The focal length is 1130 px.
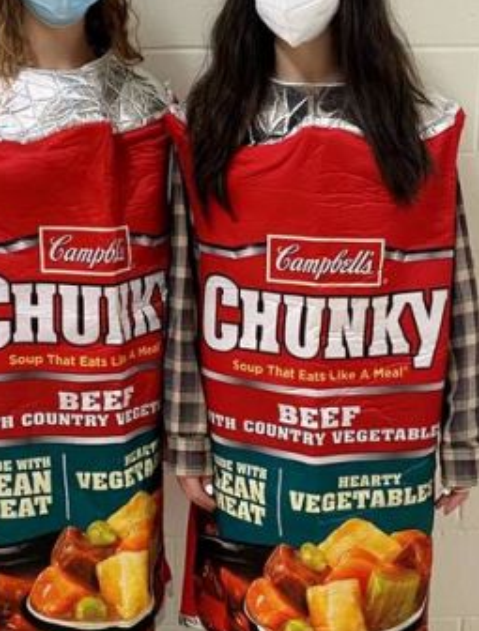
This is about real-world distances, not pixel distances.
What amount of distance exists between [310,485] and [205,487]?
0.18 metres

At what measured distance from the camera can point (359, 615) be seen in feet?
5.34

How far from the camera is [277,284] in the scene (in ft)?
5.13

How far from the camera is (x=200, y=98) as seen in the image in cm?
161

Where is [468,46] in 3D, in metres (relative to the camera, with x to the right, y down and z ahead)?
(0.38, -0.44, 1.90)

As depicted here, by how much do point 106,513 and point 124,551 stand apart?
0.06m

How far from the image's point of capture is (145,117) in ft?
5.23

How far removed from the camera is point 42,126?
1522 mm

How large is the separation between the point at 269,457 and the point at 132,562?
0.26m

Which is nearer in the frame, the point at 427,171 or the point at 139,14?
the point at 427,171

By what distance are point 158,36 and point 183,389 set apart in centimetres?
60

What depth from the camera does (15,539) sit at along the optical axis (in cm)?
164

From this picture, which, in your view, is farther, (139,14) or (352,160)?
(139,14)

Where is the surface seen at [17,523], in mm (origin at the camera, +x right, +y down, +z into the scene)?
(-324, 304, 1634)

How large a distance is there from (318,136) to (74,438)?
546mm

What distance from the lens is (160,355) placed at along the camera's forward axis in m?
1.66

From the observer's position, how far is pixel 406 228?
156 centimetres

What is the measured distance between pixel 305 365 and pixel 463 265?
280 millimetres

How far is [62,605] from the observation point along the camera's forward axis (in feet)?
5.43

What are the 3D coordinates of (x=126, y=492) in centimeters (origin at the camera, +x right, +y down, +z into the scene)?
(-16, 26, 164)
